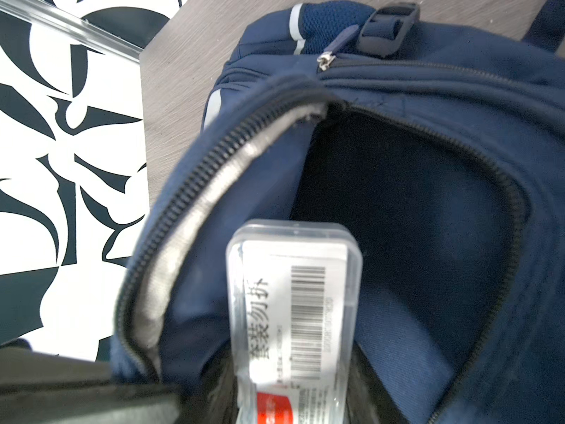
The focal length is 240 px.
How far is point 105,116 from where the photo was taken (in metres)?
0.568

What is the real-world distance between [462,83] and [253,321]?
5.16 inches

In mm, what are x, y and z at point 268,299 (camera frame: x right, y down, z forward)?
(-4, 25, 72)

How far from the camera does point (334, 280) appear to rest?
6.9cm

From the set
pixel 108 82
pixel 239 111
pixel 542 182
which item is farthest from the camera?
pixel 108 82

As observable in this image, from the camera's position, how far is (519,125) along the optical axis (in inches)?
3.86

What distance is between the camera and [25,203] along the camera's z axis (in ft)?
1.574

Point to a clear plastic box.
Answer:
(296, 300)

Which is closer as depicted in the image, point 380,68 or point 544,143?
point 544,143

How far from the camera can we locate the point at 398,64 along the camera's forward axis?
0.400 feet

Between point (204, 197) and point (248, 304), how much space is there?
0.033m

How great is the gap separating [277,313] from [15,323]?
0.657 metres

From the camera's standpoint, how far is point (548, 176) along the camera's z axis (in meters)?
0.091

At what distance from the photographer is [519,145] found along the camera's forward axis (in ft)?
0.317

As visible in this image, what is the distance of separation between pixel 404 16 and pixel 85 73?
2.201 ft

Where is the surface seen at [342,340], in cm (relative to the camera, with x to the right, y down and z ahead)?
(1.9, 3.8, 7.4)

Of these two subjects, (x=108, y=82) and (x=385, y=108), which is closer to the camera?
(x=385, y=108)

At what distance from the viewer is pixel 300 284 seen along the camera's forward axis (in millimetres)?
71
